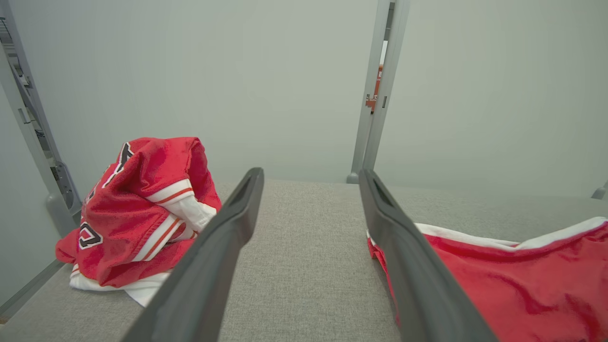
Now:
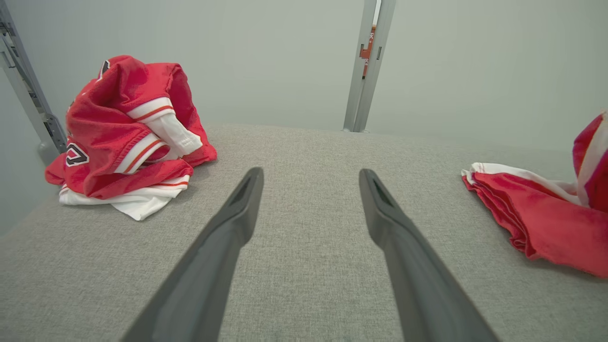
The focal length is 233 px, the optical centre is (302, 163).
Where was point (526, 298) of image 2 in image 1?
out of view
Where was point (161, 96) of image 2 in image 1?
[182, 179]
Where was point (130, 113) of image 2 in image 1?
[149, 197]
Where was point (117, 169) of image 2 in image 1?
[134, 258]
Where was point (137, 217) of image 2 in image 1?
hidden
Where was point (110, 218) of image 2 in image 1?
[124, 308]
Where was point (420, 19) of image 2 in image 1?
[423, 70]
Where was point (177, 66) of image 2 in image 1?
[196, 140]
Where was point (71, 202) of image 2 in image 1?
[83, 286]
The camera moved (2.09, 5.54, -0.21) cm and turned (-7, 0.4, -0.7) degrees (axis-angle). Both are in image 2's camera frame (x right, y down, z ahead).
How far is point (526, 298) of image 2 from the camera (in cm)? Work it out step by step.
Match in image 1: out of view, so can't triangulate
Estimated depth ≈ 19.2 cm
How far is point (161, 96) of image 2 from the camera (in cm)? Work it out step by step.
Match in image 1: (182, 179)
Lens distortion: small
Corrected for the turn = (182, 179) rotated by (7, -0.4, 0.7) degrees = (180, 149)
Parallax in y = 149 − 96 = 53 px
Pixels from centre = 149 − 163 = -14 px
Depth = (focal length × move down − pixels from centre × move ahead) ÷ parallax = (233 × 5.54 − (-14) × (-0.21)) ÷ 53 = (1290.82 − 2.94) ÷ 53 = 1287.88 ÷ 53 = 24.3 cm
